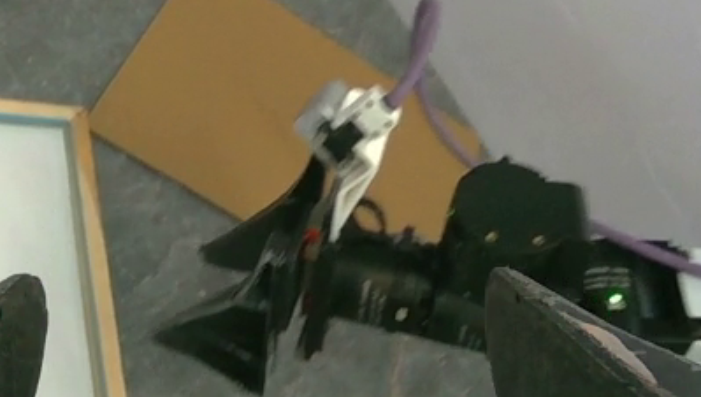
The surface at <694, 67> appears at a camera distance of 0.824m.
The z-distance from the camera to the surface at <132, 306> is 0.592m.
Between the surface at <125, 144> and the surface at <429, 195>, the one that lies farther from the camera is the surface at <429, 195>.
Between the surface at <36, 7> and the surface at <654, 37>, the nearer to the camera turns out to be the surface at <36, 7>.
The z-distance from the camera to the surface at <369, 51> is 0.937m.
